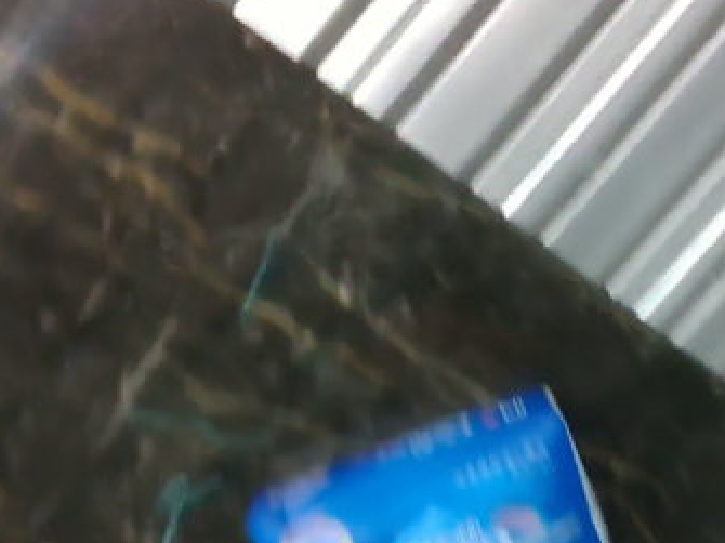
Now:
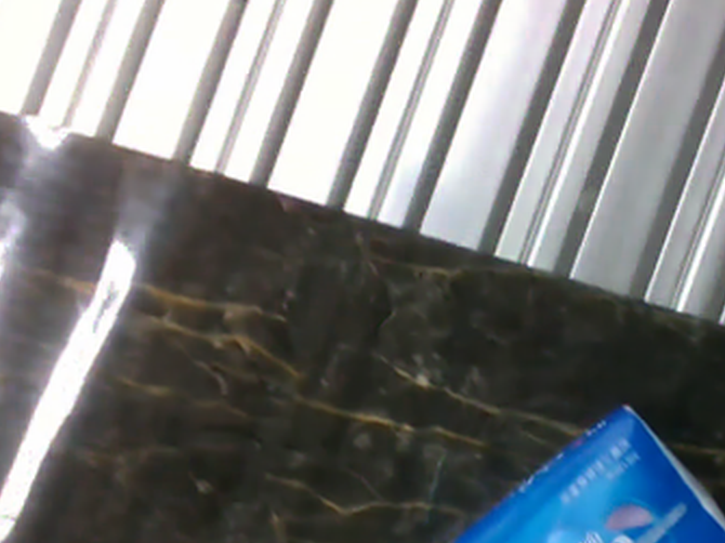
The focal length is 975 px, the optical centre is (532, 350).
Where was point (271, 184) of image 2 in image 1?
[238, 11]
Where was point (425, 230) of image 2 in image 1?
[403, 133]
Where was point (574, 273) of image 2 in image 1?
[550, 241]
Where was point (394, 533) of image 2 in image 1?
[255, 437]
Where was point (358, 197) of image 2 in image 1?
[337, 66]
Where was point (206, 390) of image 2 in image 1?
[85, 219]
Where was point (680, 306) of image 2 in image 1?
[644, 314]
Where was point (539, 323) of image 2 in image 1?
[492, 277]
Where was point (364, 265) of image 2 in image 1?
[320, 145]
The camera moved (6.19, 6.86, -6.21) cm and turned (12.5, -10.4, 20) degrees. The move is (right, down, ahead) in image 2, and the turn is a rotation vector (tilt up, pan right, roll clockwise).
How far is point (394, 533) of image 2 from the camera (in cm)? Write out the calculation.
Same point in image 1: (255, 437)
Lens distortion: small
With the camera's turn undone = (255, 437) rotated by (-12.5, 10.4, -20) degrees = (511, 712)
Disparity in y = 712 - 533 = 179 px
Pixels from centre = 712 - 350 = 362 px
Depth = (focal length × move down - pixels from centre × move ahead) / disparity = (975 × 6.86 - 362 × (-6.21)) / 179 = (6688.5 - (-2248.02)) / 179 = 8936.52 / 179 = 49.9 cm
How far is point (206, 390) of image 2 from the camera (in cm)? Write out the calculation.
Same point in image 1: (85, 219)
Lens distortion: small
With the camera's turn undone = (85, 219) rotated by (-12.5, 10.4, -20) degrees = (298, 553)
Disparity in y = 553 - 390 = 163 px
Pixels from centre = 553 - 350 = 203 px
Depth = (focal length × move down - pixels from centre × move ahead) / disparity = (975 × 6.86 - 203 × (-6.21)) / 163 = (6688.5 - (-1260.63)) / 163 = 7949.13 / 163 = 48.8 cm
